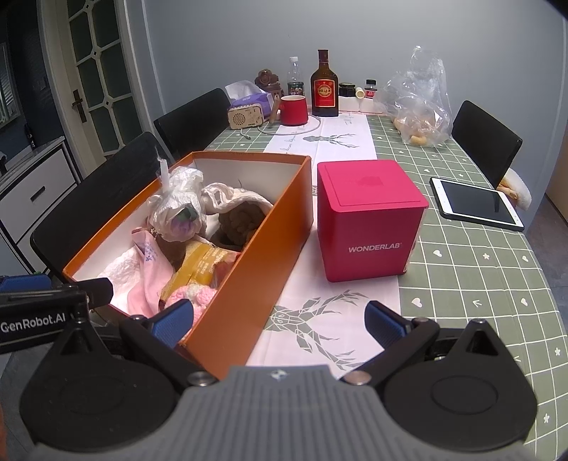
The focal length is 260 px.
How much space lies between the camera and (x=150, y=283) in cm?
29.1

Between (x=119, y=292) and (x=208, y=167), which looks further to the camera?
(x=208, y=167)

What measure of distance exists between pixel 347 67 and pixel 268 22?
0.369 meters

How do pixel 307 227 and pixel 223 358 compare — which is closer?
pixel 223 358

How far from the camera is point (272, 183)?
0.410 m

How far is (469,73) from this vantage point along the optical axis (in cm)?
73.1

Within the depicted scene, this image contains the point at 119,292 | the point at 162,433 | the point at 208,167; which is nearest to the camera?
the point at 162,433

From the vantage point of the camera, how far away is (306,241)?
410 mm

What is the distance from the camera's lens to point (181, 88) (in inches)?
41.18

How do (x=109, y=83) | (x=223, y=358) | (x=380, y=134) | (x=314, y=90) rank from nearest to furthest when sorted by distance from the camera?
1. (x=223, y=358)
2. (x=380, y=134)
3. (x=314, y=90)
4. (x=109, y=83)

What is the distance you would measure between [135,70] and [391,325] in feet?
4.753

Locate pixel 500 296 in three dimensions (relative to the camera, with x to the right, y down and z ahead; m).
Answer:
(0.325, 0.085, 0.287)

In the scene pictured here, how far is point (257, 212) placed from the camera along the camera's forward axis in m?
0.345

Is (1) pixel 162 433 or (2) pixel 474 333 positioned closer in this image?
(1) pixel 162 433

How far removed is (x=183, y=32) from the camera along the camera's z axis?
2.781 feet

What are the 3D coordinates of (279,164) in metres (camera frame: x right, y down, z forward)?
(-0.003, -0.111, 0.384)

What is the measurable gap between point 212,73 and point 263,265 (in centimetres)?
107.7

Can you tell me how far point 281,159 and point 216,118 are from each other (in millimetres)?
630

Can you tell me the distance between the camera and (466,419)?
3.6 centimetres

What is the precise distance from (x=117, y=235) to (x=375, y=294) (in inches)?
13.90

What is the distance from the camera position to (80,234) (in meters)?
0.392

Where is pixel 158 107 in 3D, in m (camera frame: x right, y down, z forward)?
(-0.623, -0.666, 1.128)

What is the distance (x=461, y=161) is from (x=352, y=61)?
0.590 metres
